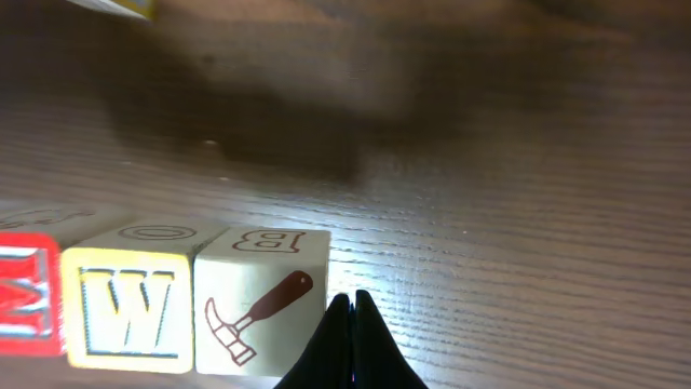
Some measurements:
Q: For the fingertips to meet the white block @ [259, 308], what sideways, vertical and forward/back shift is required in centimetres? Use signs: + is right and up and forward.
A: (-1.9, +1.3, -0.9)
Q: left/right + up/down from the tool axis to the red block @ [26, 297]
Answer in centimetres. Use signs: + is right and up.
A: (-7.8, +1.2)
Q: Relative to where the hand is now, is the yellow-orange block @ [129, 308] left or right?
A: left
